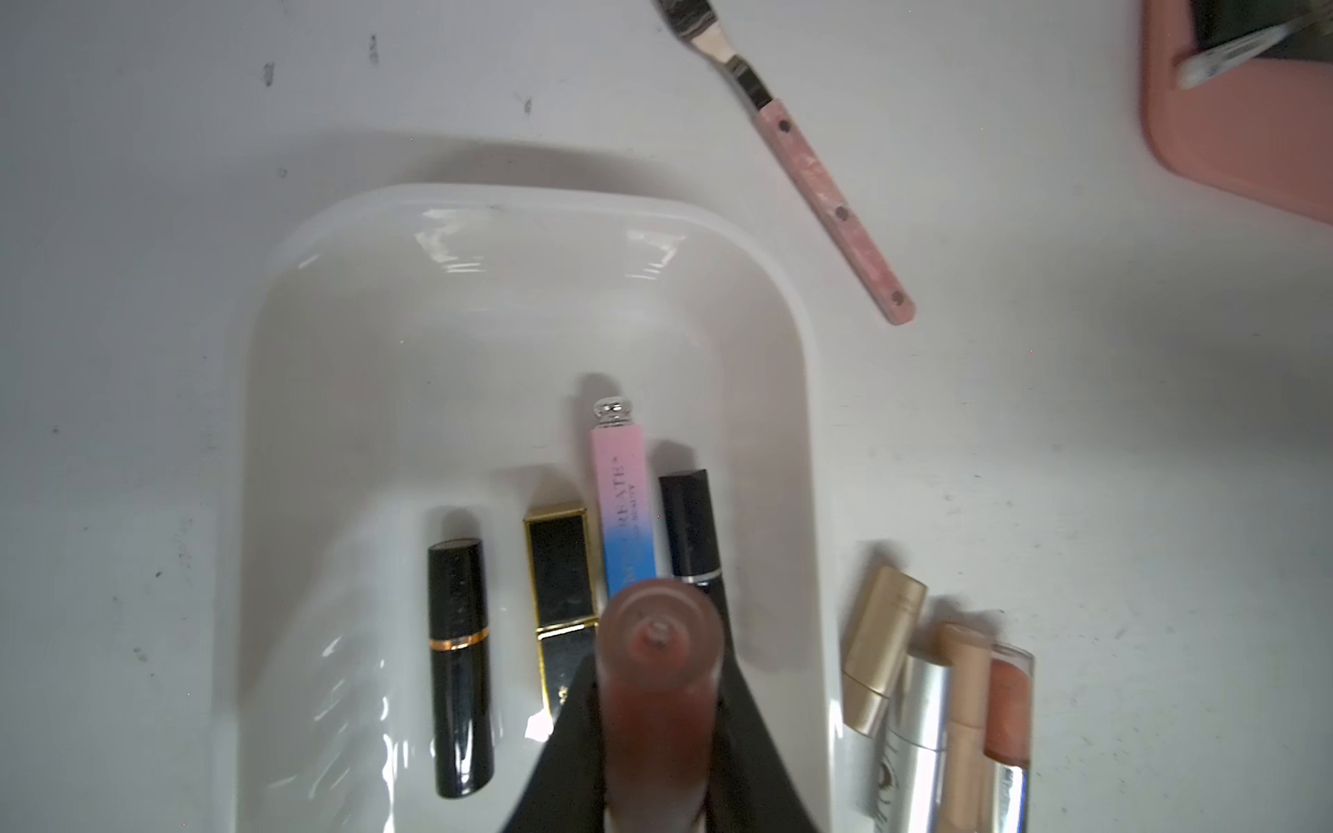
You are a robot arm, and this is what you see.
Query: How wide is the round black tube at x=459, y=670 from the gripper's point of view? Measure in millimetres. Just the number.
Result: 19
